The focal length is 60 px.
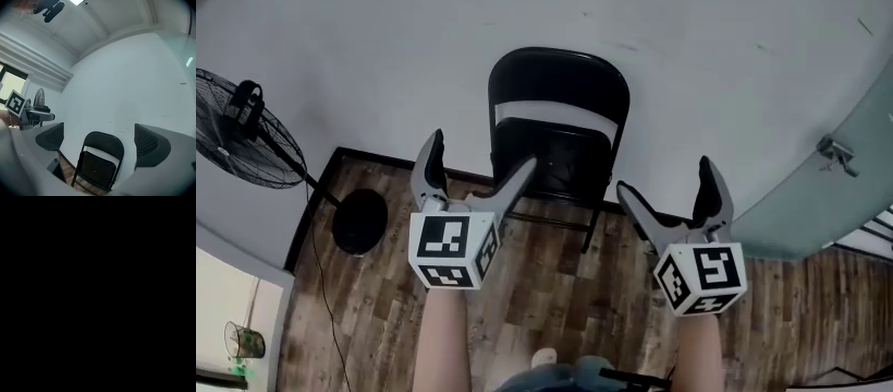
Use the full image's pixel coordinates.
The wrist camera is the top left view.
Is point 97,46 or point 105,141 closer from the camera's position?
point 105,141

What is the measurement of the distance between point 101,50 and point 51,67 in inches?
49.61

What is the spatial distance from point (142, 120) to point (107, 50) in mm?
1255

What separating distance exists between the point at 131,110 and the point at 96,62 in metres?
1.026

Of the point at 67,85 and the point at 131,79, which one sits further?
the point at 67,85

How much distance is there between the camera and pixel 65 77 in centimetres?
151.2

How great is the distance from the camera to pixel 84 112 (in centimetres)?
80.9

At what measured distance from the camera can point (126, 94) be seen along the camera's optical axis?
0.544m

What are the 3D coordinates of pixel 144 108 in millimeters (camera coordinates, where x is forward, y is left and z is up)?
(421, -401, -90)

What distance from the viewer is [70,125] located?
3.042ft

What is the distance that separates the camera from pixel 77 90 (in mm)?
1086

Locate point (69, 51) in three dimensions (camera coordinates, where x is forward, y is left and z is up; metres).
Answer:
(1.675, 1.080, 1.715)

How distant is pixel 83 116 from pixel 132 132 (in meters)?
0.644

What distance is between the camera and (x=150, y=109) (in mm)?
386

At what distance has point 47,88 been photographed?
4.217 ft

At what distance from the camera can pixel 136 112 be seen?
452 millimetres

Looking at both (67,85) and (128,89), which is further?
(67,85)

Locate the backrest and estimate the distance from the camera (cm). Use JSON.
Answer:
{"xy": [104, 141], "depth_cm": 49.7}
